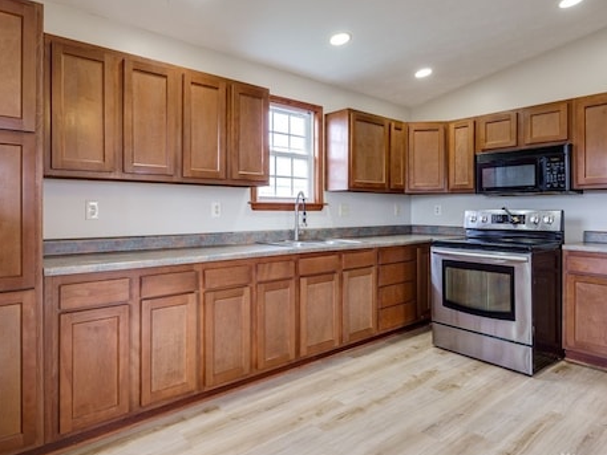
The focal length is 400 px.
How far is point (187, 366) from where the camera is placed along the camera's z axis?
240cm

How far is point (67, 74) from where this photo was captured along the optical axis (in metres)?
2.11

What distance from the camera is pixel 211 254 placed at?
2.54 meters

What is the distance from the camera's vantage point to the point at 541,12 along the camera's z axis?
3129mm

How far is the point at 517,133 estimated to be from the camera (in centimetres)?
380

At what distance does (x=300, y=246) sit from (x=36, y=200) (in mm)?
1783

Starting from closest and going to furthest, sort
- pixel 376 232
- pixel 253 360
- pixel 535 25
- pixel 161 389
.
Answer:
pixel 161 389
pixel 253 360
pixel 535 25
pixel 376 232

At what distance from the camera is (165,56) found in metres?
2.76

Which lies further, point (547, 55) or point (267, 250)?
point (547, 55)

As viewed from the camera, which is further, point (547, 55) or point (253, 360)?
point (547, 55)

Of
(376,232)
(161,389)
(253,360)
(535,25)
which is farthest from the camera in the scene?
(376,232)

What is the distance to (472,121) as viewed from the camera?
4079 millimetres

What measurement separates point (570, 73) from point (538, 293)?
6.68 feet

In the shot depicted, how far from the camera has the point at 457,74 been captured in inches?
162

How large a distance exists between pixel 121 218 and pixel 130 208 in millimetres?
88

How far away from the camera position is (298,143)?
383 cm

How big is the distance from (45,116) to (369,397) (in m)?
2.56

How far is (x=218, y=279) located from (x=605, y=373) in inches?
115

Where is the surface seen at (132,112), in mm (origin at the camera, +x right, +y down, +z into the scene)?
(-1052, -708, 2352)

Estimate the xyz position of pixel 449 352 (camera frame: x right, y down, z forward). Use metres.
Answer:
(1.21, 1.04, 3.58)

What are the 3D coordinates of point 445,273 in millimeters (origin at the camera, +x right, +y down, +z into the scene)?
(1202, 390, 3615)

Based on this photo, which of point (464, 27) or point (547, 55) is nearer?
point (464, 27)

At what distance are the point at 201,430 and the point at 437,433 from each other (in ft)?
4.20
